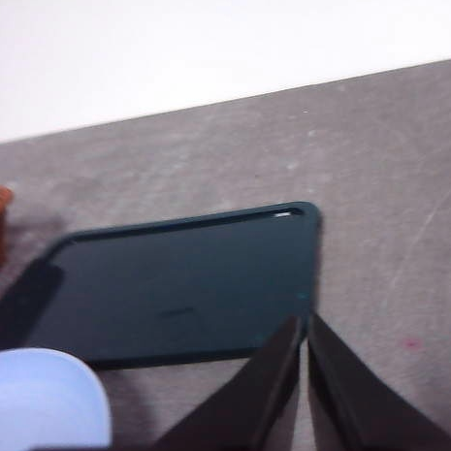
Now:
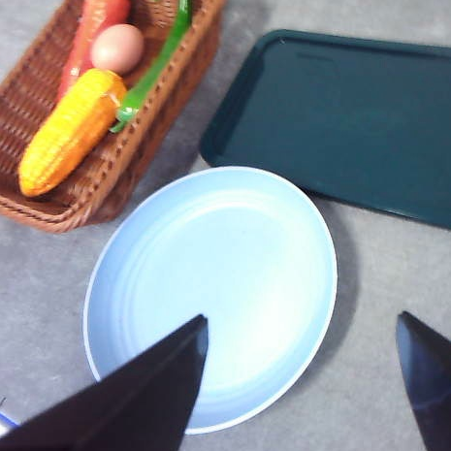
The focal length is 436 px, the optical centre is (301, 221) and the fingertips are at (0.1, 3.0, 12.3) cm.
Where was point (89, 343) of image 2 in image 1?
out of view
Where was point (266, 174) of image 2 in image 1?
[27, 350]
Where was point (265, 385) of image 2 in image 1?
out of view
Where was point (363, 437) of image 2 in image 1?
out of view
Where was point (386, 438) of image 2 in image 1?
out of view
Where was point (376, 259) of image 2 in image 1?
[175, 417]
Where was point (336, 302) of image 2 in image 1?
out of view
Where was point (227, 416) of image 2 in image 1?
out of view
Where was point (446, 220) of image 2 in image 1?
[249, 342]
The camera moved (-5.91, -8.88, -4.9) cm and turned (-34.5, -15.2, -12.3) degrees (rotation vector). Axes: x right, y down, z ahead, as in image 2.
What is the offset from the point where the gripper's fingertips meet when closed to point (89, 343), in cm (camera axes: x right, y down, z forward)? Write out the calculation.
Same point in image 1: out of view, so can't triangulate
Depth ≈ 32.3 cm
Right of the camera = (x − centre x) × depth / focal length = (89 − 301) × 32.3 / 436 = -15.7 cm
Down from the camera = (y − centre y) × depth / focal length = (343 − 221) × 32.3 / 436 = 9.0 cm
From the fingertips = (right, down, depth) − fingertips = (-15.7, 9.0, 32.3) − (0.1, 3.0, 12.3) = (-15.8, 6.0, 20.0) cm
If I closed now, would that point be between the fingertips? no
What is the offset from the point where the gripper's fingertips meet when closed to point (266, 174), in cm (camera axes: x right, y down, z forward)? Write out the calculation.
Same point in image 1: (27, 350)
Lens distortion: small
With the camera's turn undone = (27, 350) rotated by (34.5, 15.2, 12.3) degrees = (171, 34)
Disparity in y = 34 − 174 = -140 px
Pixels from centre = 34 − 221 = -187 px
Depth = (focal length × move down − pixels from centre × move ahead) / disparity = (436 × (-8.88) − (-187) × (-4.9)) / (-140) = (-3871.68 − 916.3) / (-140) = -4787.98 / (-140) = 34.2 cm
Right of the camera = (x − centre x) × depth / focal length = (266 − 301) × 34.2 / 436 = -2.7 cm
Down from the camera = (y − centre y) × depth / focal length = (174 − 221) × 34.2 / 436 = -3.7 cm
From the fingertips = (right, down, depth) − fingertips = (-2.7, -3.7, 34.2) − (0.1, 3.0, 12.3) = (-2.8, -6.7, 21.9) cm
If I closed now, would that point be between the fingertips? no
